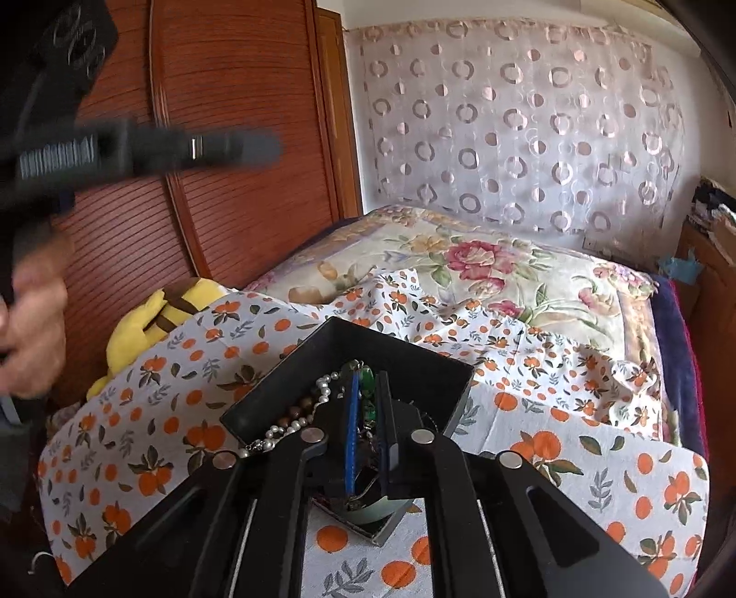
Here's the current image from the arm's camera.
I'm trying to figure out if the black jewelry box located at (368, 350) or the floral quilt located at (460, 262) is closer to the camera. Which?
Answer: The black jewelry box.
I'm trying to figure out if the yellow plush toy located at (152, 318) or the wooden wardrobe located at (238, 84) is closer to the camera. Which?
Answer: The yellow plush toy.
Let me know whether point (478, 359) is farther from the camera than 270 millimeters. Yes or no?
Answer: Yes.
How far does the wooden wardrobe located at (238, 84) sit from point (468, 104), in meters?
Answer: 1.431 meters.
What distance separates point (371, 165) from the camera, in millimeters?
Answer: 2063 millimeters.
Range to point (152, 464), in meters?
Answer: 0.181 meters.
